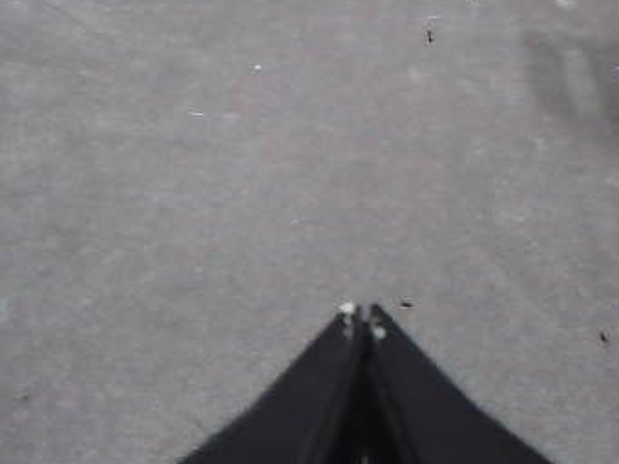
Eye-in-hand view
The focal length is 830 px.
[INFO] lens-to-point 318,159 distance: 38 cm.
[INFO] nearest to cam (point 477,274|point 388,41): Point 477,274.
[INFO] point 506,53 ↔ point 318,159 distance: 17 cm.
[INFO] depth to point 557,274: 32 cm.
